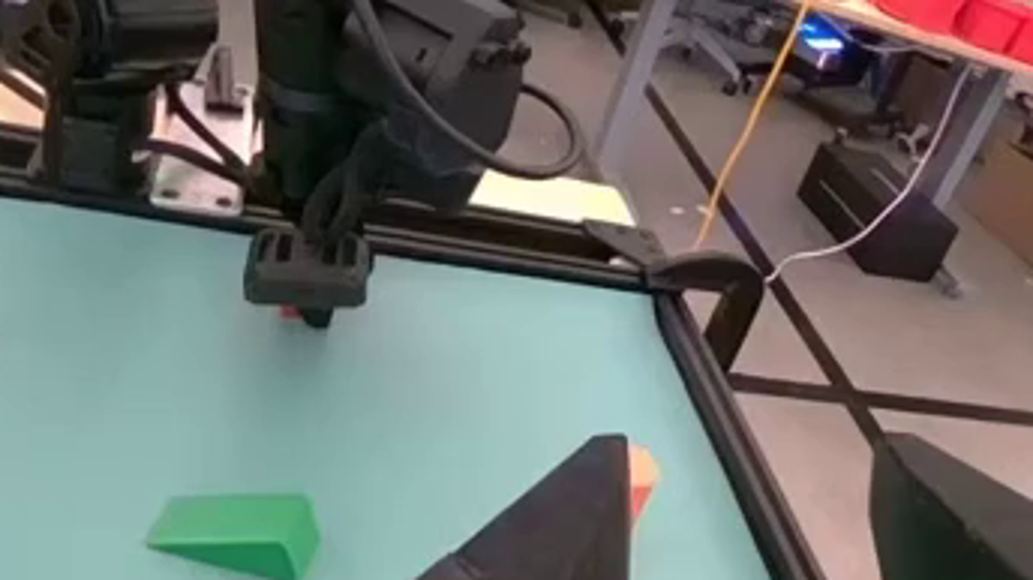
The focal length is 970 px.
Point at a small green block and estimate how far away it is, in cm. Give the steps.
Pixel: (247, 536)
Edges: (168, 508), (316, 545)
Apparent span = √((316 - 168)² + (545 - 508)²) = 153 px
True span ≈ 6.4 cm
Depth = focal length · true span / apparent span = 970 · 6.4 / 153 = 40.6 cm
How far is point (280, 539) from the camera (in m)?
0.385
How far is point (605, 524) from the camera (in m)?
0.082
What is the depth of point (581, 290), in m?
0.653
